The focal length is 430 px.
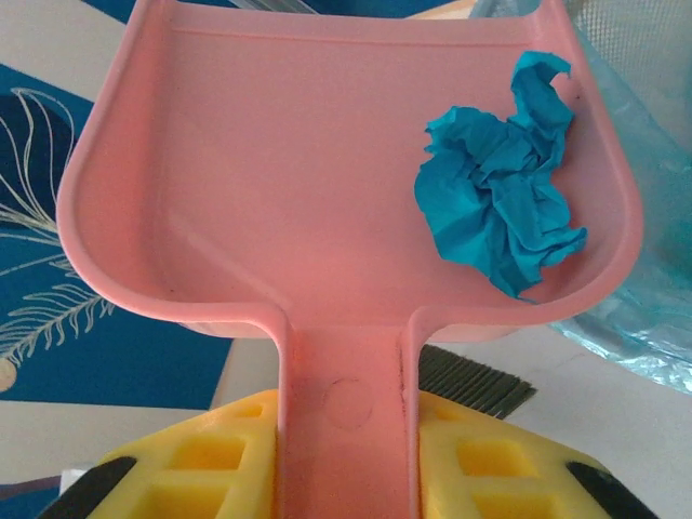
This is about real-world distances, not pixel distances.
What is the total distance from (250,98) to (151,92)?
1.21 inches

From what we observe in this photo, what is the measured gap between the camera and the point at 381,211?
131 millimetres

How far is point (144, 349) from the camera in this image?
25.09 inches

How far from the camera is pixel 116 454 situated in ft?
0.225

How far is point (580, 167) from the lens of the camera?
12.0cm

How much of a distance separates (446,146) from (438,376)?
438 mm

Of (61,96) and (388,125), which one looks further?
(61,96)

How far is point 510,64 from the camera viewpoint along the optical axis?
0.155 metres

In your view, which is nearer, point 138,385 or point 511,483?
point 511,483

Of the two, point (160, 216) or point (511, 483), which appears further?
point (160, 216)

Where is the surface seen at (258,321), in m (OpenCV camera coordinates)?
(-0.016, 0.012, 0.080)

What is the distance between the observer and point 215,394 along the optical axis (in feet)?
2.368

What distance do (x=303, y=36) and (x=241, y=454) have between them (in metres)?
0.137

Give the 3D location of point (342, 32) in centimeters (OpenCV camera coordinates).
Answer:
(-0.1, -8.1, 15.2)

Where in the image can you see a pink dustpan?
[315, 184]

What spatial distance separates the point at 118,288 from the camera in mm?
87

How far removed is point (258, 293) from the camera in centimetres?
12.0

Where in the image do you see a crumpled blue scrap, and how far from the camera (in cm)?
(500, 205), 11.9 cm

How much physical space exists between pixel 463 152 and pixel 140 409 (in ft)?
2.257
